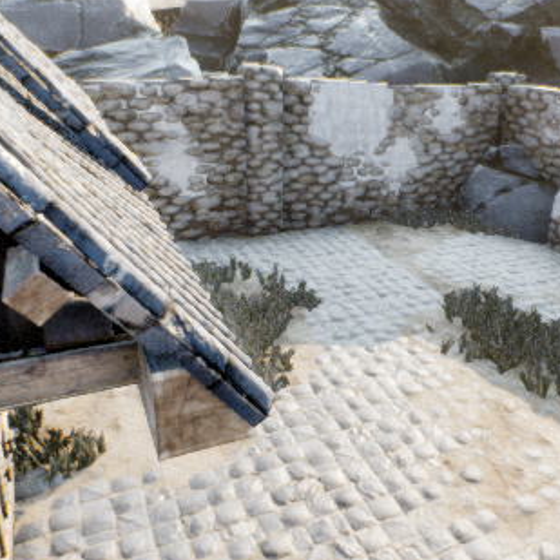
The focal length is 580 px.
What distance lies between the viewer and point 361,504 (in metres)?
5.22

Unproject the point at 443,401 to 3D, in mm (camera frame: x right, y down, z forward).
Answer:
(1922, 1400, 6585)

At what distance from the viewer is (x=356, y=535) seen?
16.1 feet

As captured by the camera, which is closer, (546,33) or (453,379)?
(453,379)

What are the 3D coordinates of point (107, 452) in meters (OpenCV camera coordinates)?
(-1.60, 1.65, 6.01)

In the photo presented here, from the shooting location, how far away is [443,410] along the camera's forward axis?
6429mm

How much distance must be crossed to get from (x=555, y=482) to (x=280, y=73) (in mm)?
8311

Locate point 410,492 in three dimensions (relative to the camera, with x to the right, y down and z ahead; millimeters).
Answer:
(1236, 1951, 5331)

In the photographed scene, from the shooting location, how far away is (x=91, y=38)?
58.6ft

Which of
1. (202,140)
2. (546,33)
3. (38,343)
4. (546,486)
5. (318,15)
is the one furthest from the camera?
(318,15)

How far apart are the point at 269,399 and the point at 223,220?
10.1 m

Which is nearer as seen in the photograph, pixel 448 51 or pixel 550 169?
pixel 550 169

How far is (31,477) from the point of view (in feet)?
18.8

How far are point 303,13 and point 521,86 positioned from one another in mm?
7678

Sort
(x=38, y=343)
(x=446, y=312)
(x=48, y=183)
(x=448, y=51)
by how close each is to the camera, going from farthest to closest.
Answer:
(x=448, y=51) > (x=446, y=312) > (x=38, y=343) > (x=48, y=183)

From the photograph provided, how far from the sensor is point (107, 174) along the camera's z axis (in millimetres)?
3204

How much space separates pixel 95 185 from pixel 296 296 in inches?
260

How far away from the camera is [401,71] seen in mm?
14087

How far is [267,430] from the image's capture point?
245 inches

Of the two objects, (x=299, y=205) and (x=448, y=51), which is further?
(x=448, y=51)

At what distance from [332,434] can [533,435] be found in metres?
2.16

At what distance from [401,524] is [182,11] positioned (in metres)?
21.5

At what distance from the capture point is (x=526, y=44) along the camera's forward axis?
1448cm
